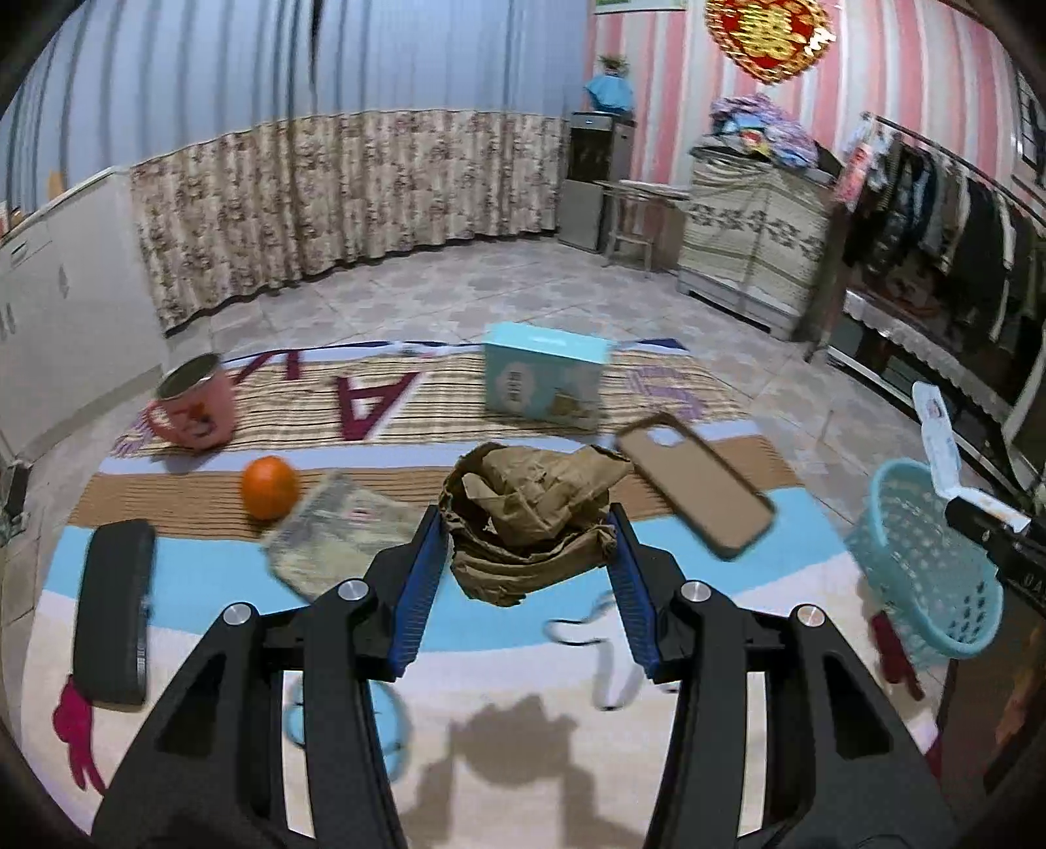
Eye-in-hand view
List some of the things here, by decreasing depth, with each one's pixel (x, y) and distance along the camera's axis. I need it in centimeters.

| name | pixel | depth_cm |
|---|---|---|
| floral curtain | [227, 216] | 148.8 |
| light blue box | [532, 372] | 34.4 |
| brown phone case | [729, 514] | 28.0 |
| pink mug | [197, 397] | 26.3 |
| orange fruit | [270, 488] | 23.8 |

